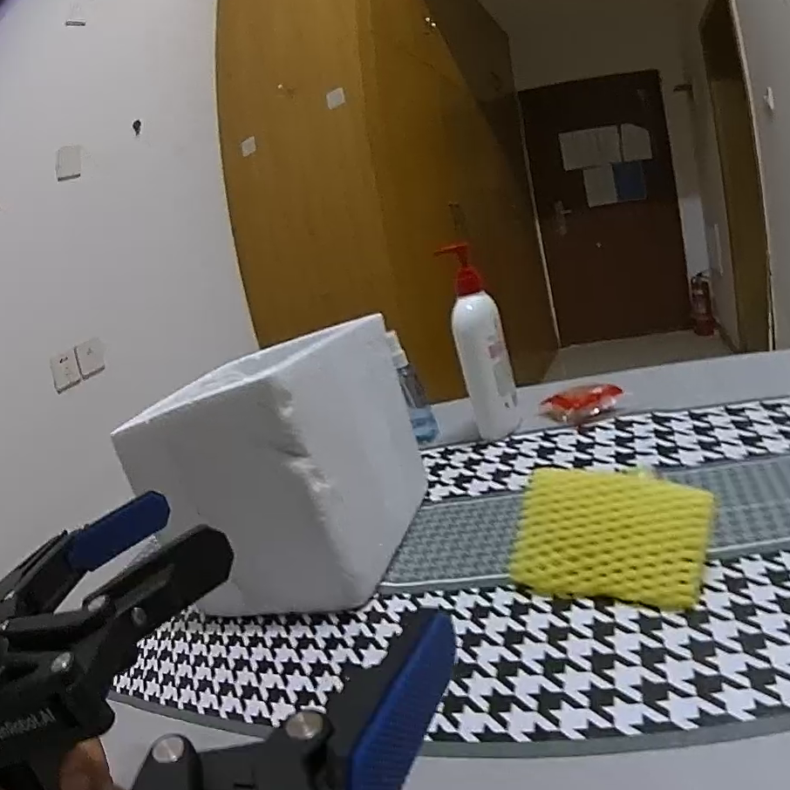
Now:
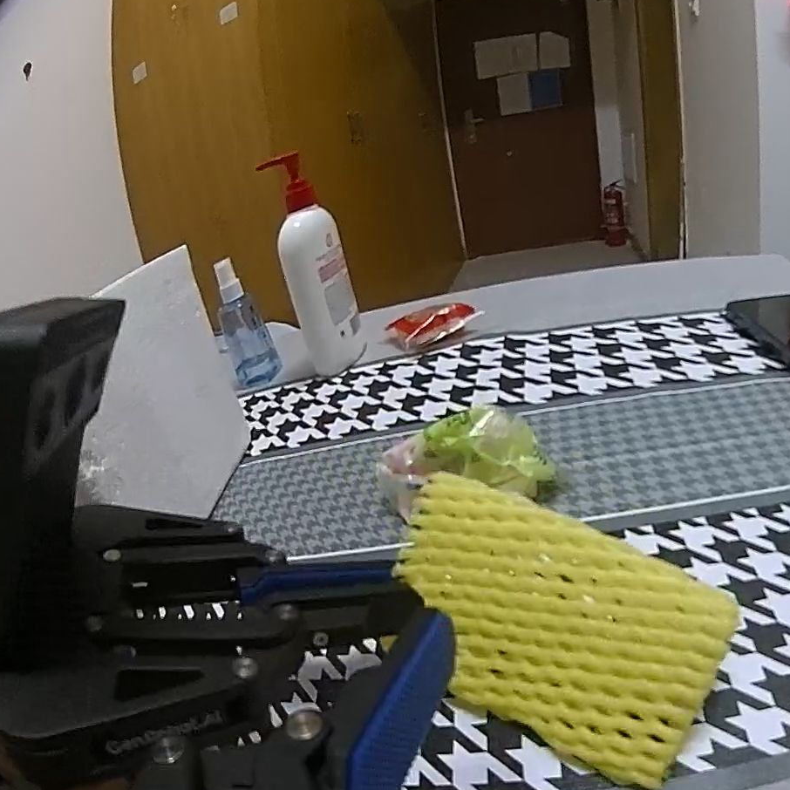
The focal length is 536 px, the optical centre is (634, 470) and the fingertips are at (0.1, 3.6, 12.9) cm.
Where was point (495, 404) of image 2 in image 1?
[658, 465]
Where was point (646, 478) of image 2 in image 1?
out of view
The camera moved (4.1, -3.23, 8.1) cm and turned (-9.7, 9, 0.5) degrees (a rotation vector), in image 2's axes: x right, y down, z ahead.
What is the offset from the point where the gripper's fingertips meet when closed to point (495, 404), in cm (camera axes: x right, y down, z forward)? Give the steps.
Match in image 1: (658, 465)
Lens distortion: small
With the camera's turn undone = (658, 465) rotated by (9.7, -9, -0.5) degrees = (573, 373)
Shift in x = 573 - 495 = 78 px
Pixels from centre = 573 - 634 = -61 px
Depth = (focal length * move right - pixels from centre * move ahead) / shift = (536 * 4.1 - (-61) * 8.1) / 78 = (2197.6 - (-494.1)) / 78 = 2691.7 / 78 = 34.5 cm
Right of the camera ≈ -9.2 cm
Down from the camera ≈ -4.4 cm
From the fingertips = (right, down, depth) - fingertips = (-9.2, -4.4, 34.5) - (0.1, 3.6, 12.9) = (-9.3, -8.0, 21.6) cm
Between the fingers? no
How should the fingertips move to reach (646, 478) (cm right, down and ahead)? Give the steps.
Match in image 1: out of view, so can't triangulate
Depth by eye ≈ 26.6 cm
Right of the camera = (x - centre x) * depth / focal length = (646 - 634) * 26.6 / 536 = 0.6 cm
Down from the camera = (y - centre y) * depth / focal length = (478 - 470) * 26.6 / 536 = 0.4 cm
From the fingertips = (right, down, depth) - fingertips = (0.6, 0.4, 26.6) - (0.1, 3.6, 12.9) = (0.5, -3.2, 13.7) cm
Between the fingers? no
